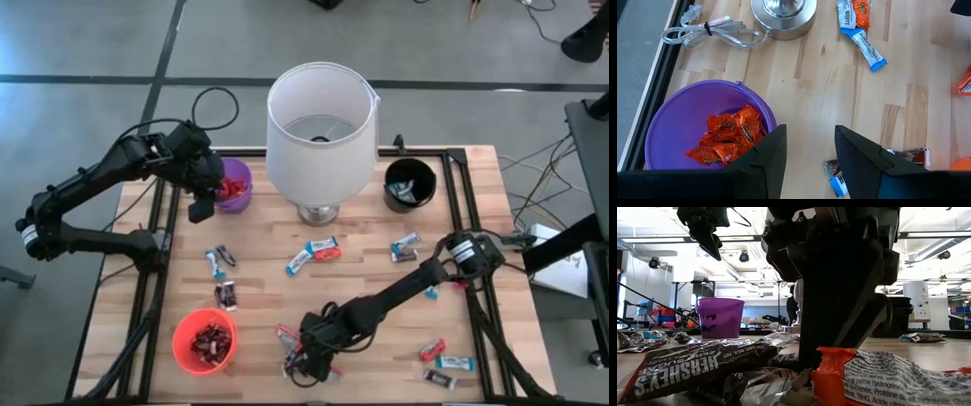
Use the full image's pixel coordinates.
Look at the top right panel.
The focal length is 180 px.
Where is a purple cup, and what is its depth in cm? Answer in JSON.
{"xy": [669, 118], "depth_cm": 22.4}
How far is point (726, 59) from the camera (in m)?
0.34
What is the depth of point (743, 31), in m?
0.34
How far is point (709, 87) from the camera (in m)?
0.23
